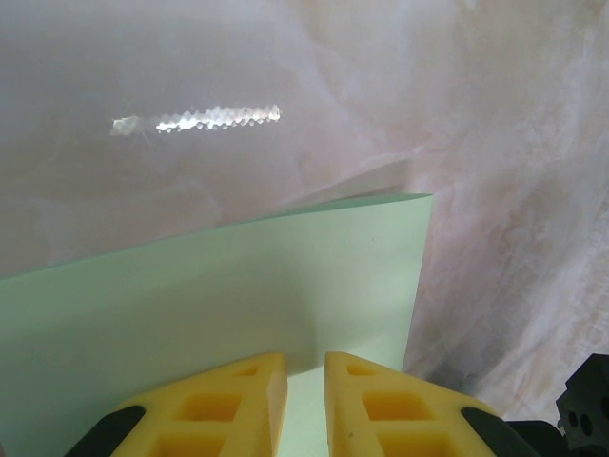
### Can you tell how far the paper at pixel (238, 286) is from the camera? Roughly is fine. Answer in a sentence.
The distance between the lens and the paper at pixel (238, 286) is 7 centimetres.

### Can you tell how far the point at (195, 418) is from the camera? Roughly is fine. Answer in a sentence.
The distance between the lens and the point at (195, 418) is 7 centimetres.

### Can you tell how far the point at (372, 354) is from the camera? Roughly is fine. Answer in a sentence.
The distance between the lens and the point at (372, 354) is 11 centimetres.

